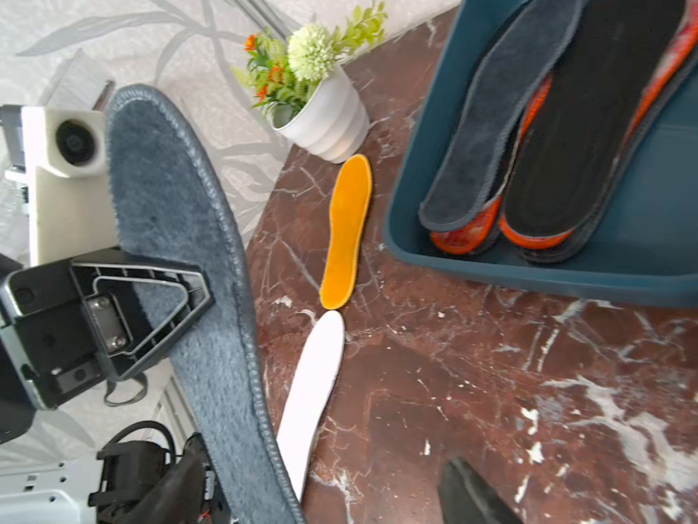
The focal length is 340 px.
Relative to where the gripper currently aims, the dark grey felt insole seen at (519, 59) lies 18.9 centimeters right and 11.9 centimeters up.
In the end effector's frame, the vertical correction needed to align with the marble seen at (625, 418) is 7.8 centimeters down.
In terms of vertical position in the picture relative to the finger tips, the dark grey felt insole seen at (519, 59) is further up.
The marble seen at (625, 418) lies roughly 22.4 centimeters from the fingertips.
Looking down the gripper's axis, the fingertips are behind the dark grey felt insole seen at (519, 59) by 31.0 centimeters.
